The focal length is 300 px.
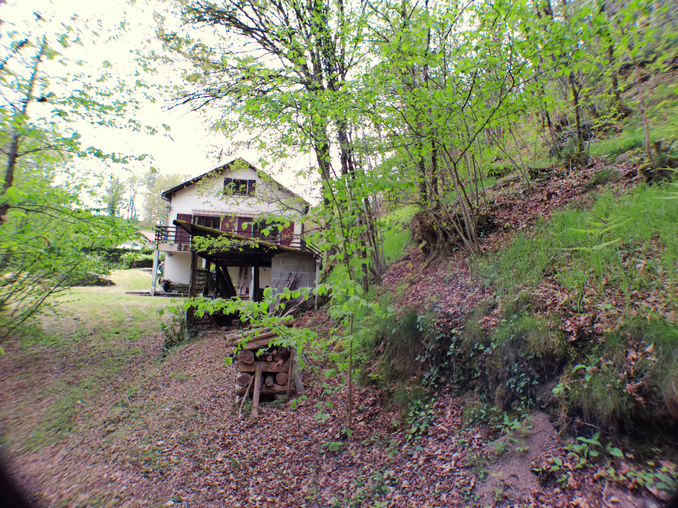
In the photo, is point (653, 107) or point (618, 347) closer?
point (618, 347)

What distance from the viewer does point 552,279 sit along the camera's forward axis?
11.0ft

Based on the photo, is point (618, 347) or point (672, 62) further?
point (672, 62)

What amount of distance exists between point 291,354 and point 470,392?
10.9 feet

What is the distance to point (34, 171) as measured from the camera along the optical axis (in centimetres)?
525

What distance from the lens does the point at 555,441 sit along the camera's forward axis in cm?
233

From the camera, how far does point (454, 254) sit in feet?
19.5

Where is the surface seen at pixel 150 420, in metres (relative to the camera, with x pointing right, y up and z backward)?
(-3.25, -2.87, -5.20)

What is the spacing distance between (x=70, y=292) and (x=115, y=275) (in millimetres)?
18936

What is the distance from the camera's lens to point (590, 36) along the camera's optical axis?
10.4 ft

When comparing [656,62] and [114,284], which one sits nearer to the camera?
[656,62]

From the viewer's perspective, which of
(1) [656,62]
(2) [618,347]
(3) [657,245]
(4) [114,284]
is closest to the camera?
(2) [618,347]

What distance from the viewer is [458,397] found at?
134 inches

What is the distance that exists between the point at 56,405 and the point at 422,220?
8.12 m

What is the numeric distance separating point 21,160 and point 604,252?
26.6 ft

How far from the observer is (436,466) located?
111 inches

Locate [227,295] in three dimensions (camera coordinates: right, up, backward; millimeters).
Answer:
(-4758, -1794, -12922)

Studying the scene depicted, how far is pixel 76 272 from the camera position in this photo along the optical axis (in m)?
6.52

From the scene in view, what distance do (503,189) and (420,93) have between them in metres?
4.01

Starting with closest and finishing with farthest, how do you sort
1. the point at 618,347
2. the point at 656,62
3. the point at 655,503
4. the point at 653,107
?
the point at 655,503 < the point at 618,347 < the point at 656,62 < the point at 653,107

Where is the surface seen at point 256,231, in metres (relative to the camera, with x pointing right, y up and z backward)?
(-4.55, 1.27, -16.69)

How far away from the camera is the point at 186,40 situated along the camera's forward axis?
7973 mm

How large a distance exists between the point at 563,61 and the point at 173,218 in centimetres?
2000
